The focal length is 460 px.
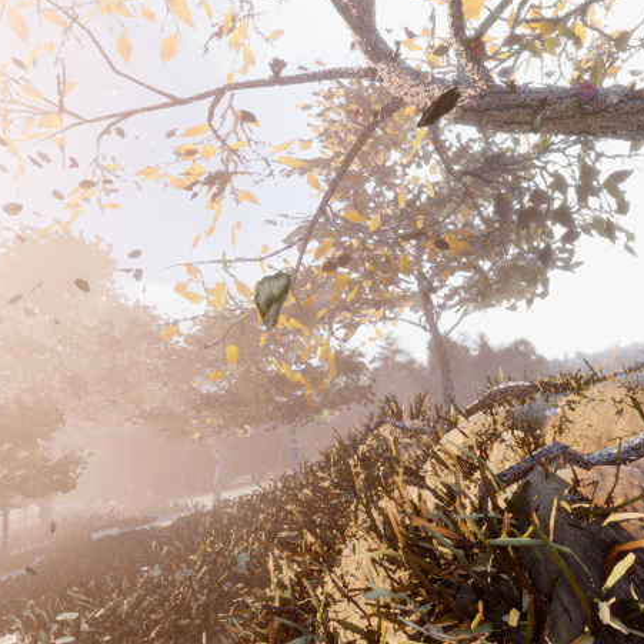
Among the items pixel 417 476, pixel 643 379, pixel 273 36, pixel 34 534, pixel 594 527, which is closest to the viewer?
pixel 594 527

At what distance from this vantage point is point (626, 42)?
38.6ft

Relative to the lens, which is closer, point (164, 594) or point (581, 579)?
point (581, 579)

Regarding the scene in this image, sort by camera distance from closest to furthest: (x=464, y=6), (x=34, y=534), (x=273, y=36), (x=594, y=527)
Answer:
(x=594, y=527)
(x=464, y=6)
(x=273, y=36)
(x=34, y=534)

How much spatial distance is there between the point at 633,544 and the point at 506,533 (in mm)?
949

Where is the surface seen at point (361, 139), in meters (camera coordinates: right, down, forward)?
(1.16, -5.00, 12.16)

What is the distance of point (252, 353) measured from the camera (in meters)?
44.1

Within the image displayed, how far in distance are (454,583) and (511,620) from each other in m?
0.90

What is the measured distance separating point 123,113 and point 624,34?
14115mm

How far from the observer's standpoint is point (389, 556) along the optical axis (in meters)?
5.16

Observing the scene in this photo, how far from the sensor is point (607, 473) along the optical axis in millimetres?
4714

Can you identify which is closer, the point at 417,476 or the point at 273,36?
the point at 417,476

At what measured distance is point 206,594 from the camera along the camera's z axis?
1355 cm

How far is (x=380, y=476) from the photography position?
1229 cm

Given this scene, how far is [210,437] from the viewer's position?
2222 inches

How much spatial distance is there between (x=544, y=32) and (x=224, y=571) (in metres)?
20.1

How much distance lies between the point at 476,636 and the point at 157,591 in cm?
1324

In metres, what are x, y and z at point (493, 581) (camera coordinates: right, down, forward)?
(1.65, 2.45, 4.27)

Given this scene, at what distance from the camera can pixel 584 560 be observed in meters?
3.72

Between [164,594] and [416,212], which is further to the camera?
[416,212]

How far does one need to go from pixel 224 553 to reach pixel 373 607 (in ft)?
41.4

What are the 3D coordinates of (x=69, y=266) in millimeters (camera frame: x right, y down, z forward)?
(-23425, -5456, 46256)

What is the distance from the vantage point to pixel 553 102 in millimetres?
8143
